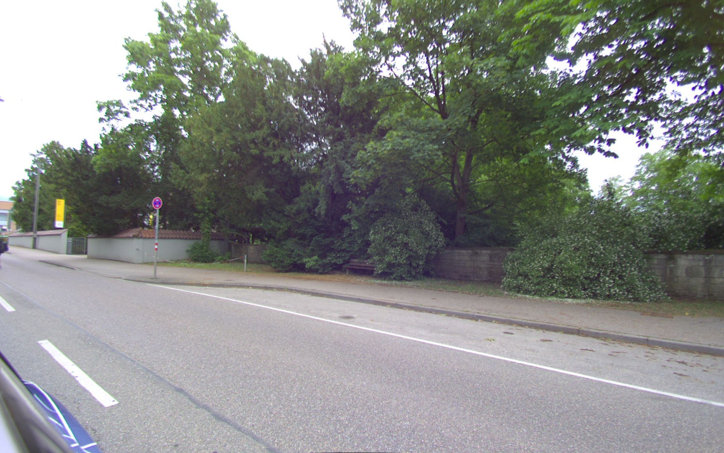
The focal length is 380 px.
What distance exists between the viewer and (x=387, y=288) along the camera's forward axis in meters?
12.3

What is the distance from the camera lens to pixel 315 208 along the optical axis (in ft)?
56.2

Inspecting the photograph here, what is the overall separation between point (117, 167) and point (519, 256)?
21.2 metres

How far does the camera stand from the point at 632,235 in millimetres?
10224

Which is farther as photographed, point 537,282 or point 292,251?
point 292,251

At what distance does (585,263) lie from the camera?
9848 millimetres

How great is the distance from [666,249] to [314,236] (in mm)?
13691

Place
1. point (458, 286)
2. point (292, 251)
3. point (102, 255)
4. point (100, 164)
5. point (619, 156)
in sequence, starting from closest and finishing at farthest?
point (619, 156) → point (458, 286) → point (292, 251) → point (100, 164) → point (102, 255)

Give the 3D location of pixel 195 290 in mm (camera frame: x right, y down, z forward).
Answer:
(-5071, 1977, 11836)

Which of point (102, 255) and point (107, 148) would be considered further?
point (102, 255)

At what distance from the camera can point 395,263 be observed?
13652mm

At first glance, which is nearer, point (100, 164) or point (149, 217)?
point (100, 164)

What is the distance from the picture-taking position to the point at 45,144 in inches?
1948

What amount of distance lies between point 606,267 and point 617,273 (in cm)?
29

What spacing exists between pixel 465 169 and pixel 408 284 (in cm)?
795

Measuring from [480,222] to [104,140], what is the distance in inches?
910

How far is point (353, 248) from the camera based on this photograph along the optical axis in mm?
16718

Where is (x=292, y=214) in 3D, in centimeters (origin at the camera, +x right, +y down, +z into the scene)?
(-286, -44, 1677)

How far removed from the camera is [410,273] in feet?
46.4

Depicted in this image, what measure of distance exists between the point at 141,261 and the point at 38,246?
2795cm

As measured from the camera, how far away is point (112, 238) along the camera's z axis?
23.7 m

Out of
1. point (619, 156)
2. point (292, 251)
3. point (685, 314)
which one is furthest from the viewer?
point (292, 251)

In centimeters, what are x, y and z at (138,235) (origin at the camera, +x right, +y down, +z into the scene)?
(-1261, 59, 2178)
